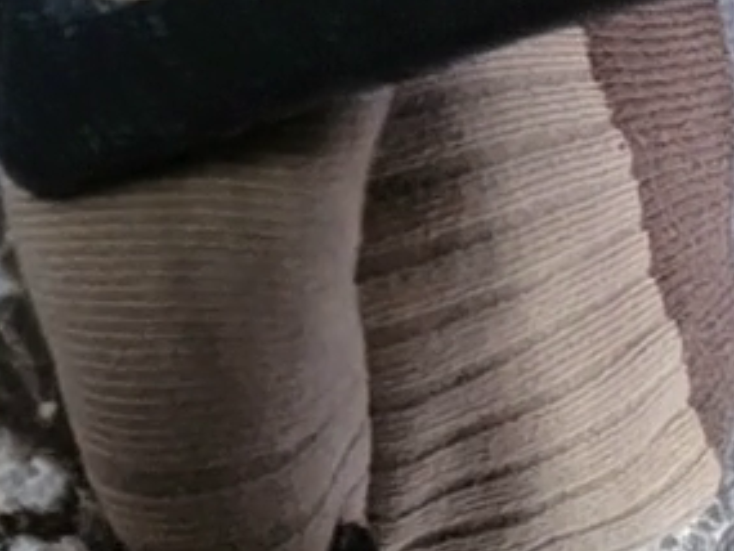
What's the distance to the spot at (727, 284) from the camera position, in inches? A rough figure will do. 5
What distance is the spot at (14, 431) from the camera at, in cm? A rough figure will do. 8
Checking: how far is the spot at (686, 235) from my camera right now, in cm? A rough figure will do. 11
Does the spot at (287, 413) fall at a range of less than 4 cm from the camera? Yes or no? no
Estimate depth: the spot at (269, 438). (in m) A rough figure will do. 0.07
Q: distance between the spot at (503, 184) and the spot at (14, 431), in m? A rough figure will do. 0.06
